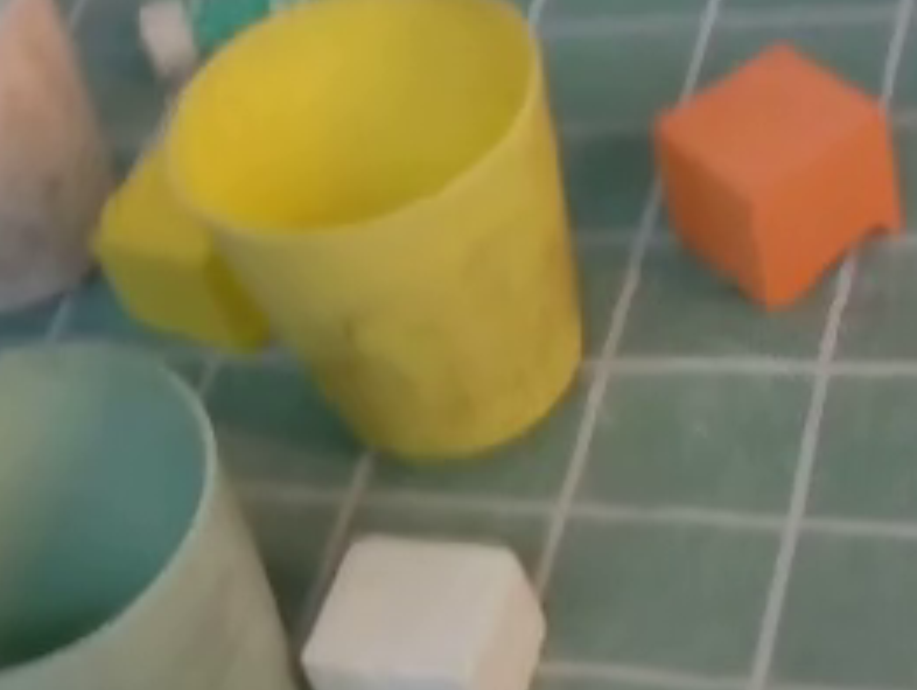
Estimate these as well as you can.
To nest the orange block at 775,162 onto the green cup, which horizontal direction must the orange block at 775,162 move as the camera sees it: left or right?
=> Left.
If every pixel's x is replaced by image width minus x, does the orange block at 775,162 then sit to the right or left of the green cup?
=> Left.
With y pointing up, when moving the mouse from the green cup to the orange block at 775,162, is the vertical offset negative or positive?
=> Positive.
